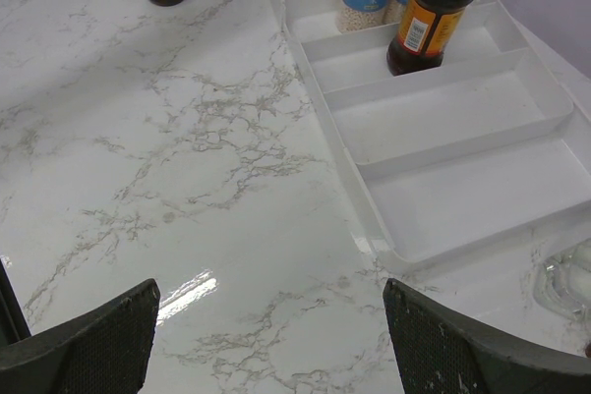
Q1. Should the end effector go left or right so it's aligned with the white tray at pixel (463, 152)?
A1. Right.

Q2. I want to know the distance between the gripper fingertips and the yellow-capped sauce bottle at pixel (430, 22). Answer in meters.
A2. 0.381 m.

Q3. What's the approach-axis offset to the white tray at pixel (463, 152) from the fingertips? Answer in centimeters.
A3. 26.3 cm.

